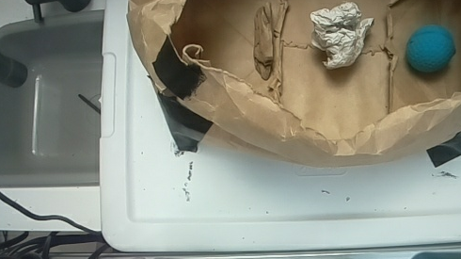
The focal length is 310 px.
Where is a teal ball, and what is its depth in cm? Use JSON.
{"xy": [432, 48], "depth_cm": 25.2}
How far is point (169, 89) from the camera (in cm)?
17.5
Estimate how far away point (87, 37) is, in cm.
30.0
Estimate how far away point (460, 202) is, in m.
0.272
